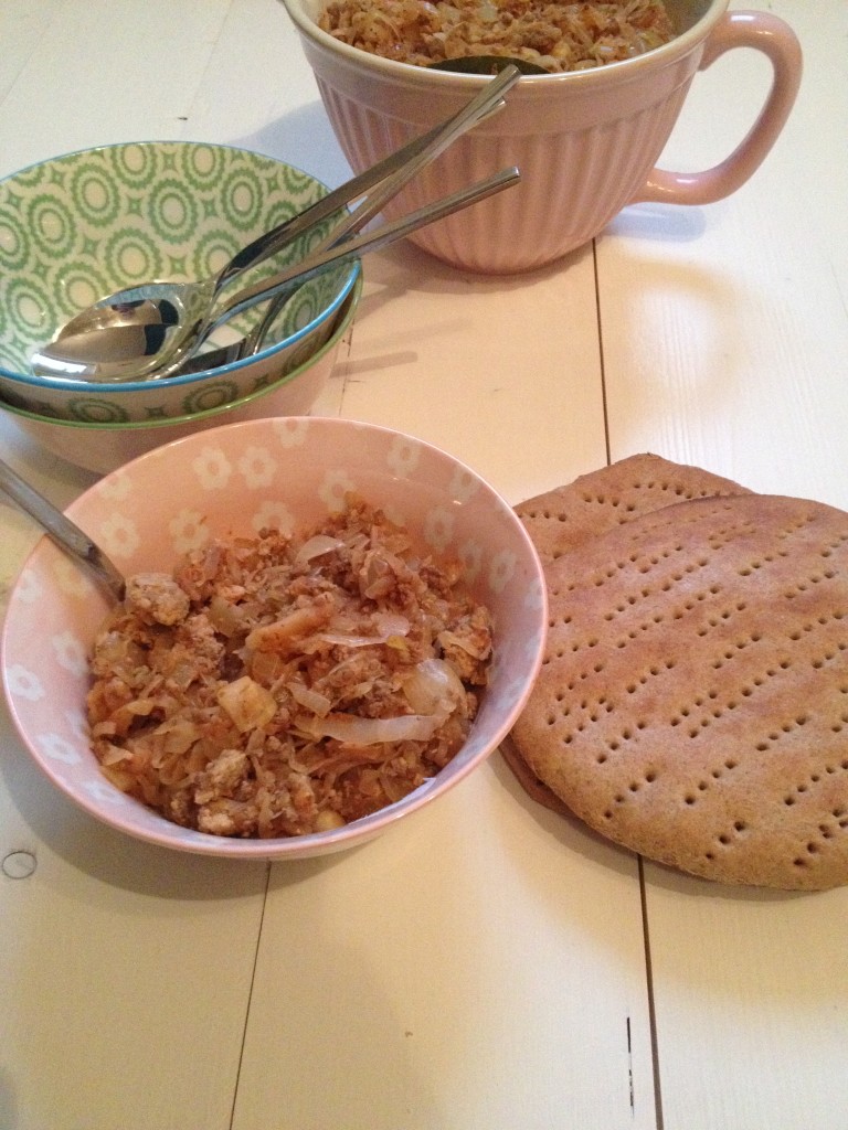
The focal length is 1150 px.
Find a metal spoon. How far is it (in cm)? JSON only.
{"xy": [190, 305], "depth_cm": 38.2}
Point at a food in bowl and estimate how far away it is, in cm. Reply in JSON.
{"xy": [287, 678], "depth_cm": 29.2}
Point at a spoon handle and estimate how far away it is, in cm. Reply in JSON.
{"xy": [363, 244], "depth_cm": 34.6}
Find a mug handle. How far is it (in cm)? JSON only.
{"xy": [761, 129], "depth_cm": 41.0}
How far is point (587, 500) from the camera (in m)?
0.359
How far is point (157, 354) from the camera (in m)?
0.374
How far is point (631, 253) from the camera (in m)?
0.449
